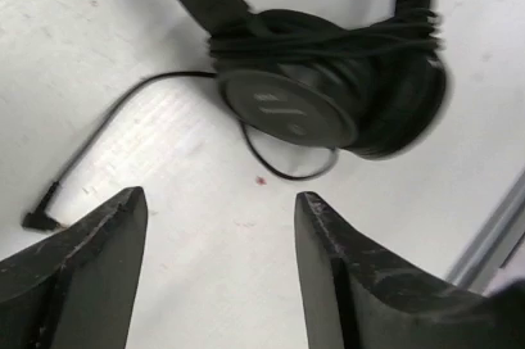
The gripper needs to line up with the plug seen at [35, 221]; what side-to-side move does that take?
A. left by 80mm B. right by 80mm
A
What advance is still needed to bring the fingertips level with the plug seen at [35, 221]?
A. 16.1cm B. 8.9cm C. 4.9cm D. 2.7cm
D
